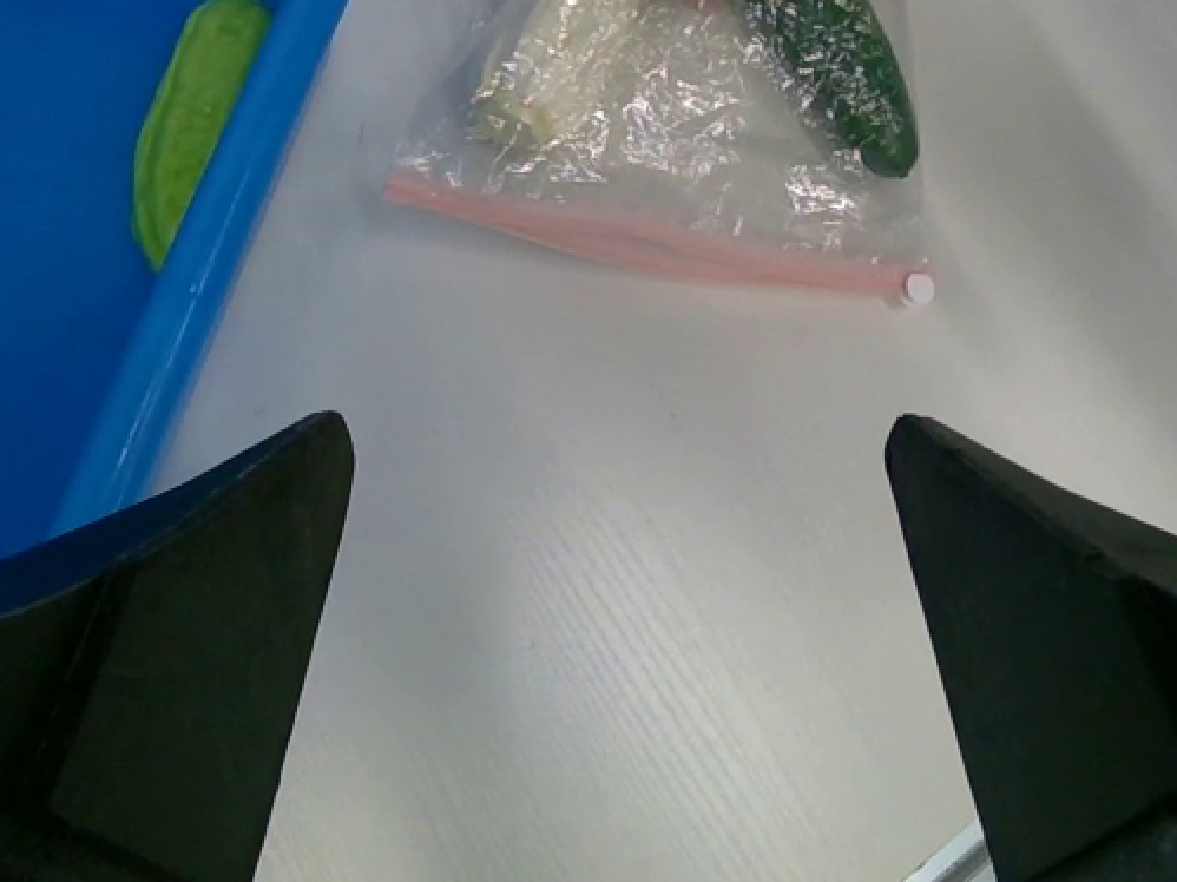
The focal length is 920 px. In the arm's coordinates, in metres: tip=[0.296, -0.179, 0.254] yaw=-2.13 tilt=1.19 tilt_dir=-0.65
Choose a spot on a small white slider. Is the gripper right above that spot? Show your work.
Small white slider: pixel (918, 288)
Spot straight below the gripper: (497, 549)
Gap right in the image ≈ 0.195 m
Gap up in the image ≈ 0.127 m
Image right, in the arm's axes = (cos(yaw), sin(yaw)) = (cos(-2.13), sin(-2.13)) = (-0.531, -0.848)
Image up, in the arm's axes = (-sin(yaw), cos(yaw)) = (0.848, -0.531)
Move = gap right × image right + gap up × image up = 0.195 × (-0.531, -0.848) + 0.127 × (0.848, -0.531) = (0.004, -0.233) m
Goal = tip + move = (0.296, -0.179) + (0.004, -0.233) = (0.300, -0.412) m
Length of the move = √(0.004² + (-0.233)²) = 0.233 m
Lined up (within 0.02 m)? 0.233 ≥ 0.02, so no
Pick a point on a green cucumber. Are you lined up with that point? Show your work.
Green cucumber: pixel (829, 43)
Spot straight below the gripper: (497, 549)
Gap right in the image ≈ 0.137 m
Gap up in the image ≈ 0.231 m
Image right, in the arm's axes = (cos(yaw), sin(yaw)) = (cos(-2.13), sin(-2.13)) = (-0.531, -0.848)
Image up, in the arm's axes = (-sin(yaw), cos(yaw)) = (0.848, -0.531)
Move = gap right × image right + gap up × image up = 0.137 × (-0.531, -0.848) + 0.231 × (0.848, -0.531) = (0.123, -0.239) m
Goal = tip + move = (0.296, -0.179) + (0.123, -0.239) = (0.419, -0.418) m
Length of the move = √(0.123² + (-0.239)²) = 0.269 m
Lined up (within 0.02 m)? 0.269 ≥ 0.02, so no
